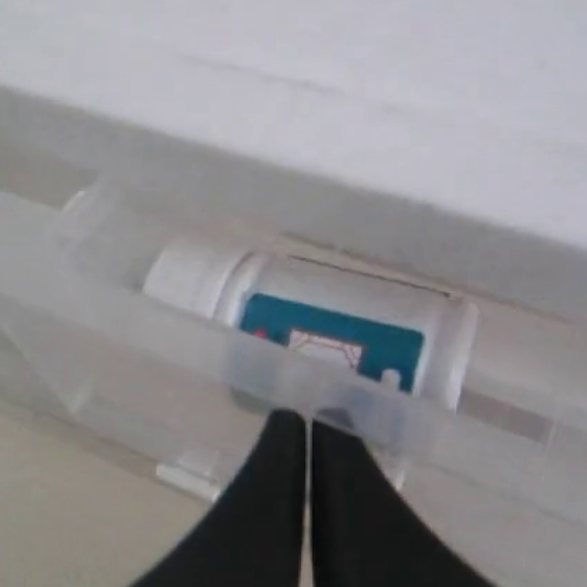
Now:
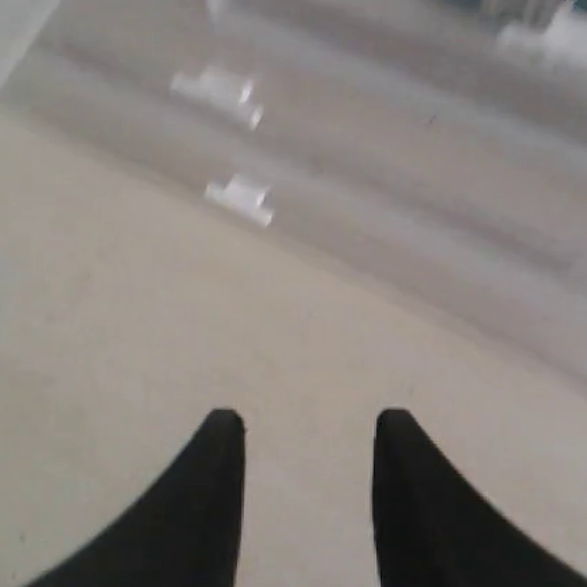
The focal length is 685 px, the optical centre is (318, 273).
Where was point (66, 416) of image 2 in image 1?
out of view
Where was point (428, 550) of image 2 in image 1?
on the gripper
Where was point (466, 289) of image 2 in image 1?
hidden
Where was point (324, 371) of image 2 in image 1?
out of view
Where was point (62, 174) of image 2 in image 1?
[35, 493]
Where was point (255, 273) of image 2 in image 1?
hidden
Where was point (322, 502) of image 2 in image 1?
out of view
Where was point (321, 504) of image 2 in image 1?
out of view
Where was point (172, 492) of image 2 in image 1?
on the gripper
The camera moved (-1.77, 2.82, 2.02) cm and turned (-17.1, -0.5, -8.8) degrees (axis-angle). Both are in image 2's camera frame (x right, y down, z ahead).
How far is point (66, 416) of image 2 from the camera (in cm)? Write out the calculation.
Match in image 1: out of view, so can't triangulate
Depth: about 28.2 cm
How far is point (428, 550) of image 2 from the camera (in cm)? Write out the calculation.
Match in image 1: it moves with the camera, so can't triangulate
Depth: about 7.7 cm
